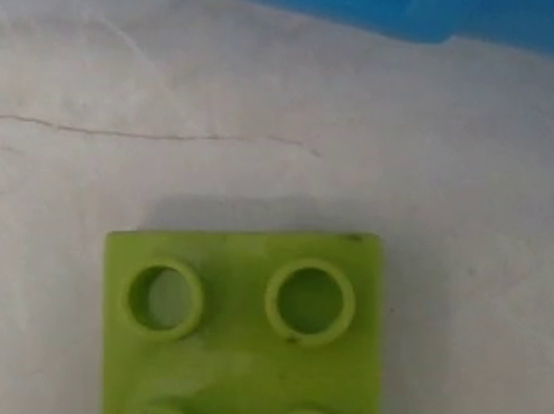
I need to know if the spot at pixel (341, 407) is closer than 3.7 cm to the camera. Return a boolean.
false
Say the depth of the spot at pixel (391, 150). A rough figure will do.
10 cm
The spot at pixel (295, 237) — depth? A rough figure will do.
9 cm
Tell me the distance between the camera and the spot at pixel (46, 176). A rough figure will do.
10 cm
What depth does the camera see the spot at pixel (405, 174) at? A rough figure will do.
10 cm
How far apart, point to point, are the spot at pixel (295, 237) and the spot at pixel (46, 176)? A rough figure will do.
4 cm
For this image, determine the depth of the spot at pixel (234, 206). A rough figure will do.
10 cm
